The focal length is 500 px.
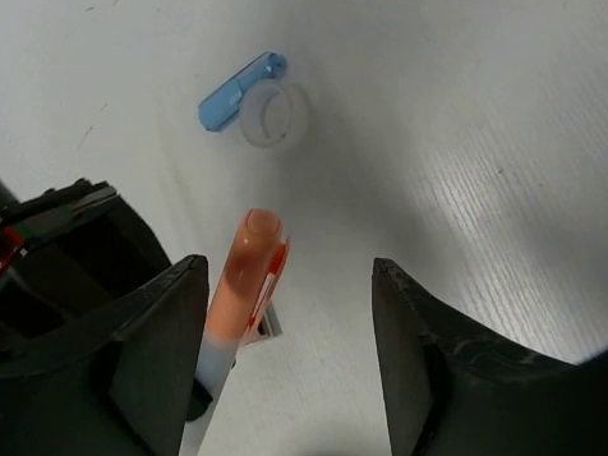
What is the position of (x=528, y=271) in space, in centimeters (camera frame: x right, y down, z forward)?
(12.7, 2.5, 28.4)

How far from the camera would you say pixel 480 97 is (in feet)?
0.965

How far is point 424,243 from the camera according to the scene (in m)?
0.318

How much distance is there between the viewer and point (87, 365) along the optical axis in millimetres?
72

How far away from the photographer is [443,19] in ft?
1.000

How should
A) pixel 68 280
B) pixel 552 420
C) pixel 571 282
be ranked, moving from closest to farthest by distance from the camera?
1. pixel 552 420
2. pixel 68 280
3. pixel 571 282

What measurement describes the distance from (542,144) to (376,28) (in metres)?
0.133

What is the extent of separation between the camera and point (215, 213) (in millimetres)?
416

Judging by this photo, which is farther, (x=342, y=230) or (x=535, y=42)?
(x=342, y=230)

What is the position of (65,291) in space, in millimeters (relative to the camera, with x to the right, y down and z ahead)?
(-76, 20, 160)

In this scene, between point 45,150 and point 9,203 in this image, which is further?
point 45,150

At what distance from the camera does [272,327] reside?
15.24 inches

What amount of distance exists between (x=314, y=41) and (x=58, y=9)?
1.136ft

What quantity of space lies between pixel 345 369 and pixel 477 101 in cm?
19.8

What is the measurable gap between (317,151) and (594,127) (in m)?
0.174

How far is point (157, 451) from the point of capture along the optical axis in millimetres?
102

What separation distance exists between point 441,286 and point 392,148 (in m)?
0.094

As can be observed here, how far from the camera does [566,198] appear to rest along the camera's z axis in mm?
271

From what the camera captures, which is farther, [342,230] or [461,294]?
[342,230]

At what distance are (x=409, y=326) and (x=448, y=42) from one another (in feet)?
0.849

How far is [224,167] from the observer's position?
1.345 feet

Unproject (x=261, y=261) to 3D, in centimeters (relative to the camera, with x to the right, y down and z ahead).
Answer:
(-1.3, 1.0, 15.9)

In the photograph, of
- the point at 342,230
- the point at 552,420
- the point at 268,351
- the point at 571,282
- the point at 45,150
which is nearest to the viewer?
the point at 552,420
